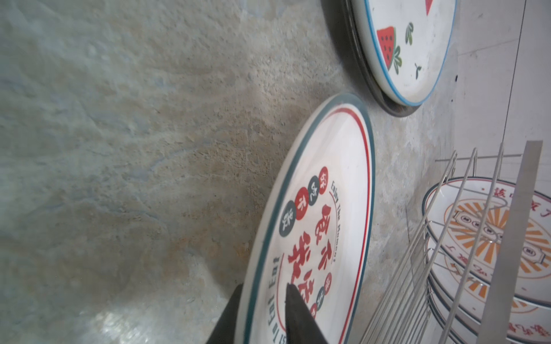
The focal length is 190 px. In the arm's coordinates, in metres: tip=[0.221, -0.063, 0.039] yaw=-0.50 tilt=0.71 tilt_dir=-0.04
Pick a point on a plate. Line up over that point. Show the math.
Plate: at (310, 246)
Spot straight below the gripper: (229, 260)
Error right in the image ≈ 0.055 m
Error up in the image ≈ -0.001 m
Image right, in the arm's axes = (cos(yaw), sin(yaw)) = (cos(-0.50), sin(-0.50)) = (0.878, -0.479)
Image up, in the arm's axes = (-sin(yaw), cos(yaw)) = (0.479, 0.878)
Move = error right × image right + error up × image up = 0.055 × (0.878, -0.479) + (-0.001) × (0.479, 0.878) = (0.048, -0.027) m
New position = tip + move = (0.221, -0.063) + (0.048, -0.027) = (0.269, -0.090) m
Length of the move = √(0.048² + (-0.027)²) = 0.055 m
Lined up to begin with (within 0.02 m)? 0.055 ≥ 0.02, so no
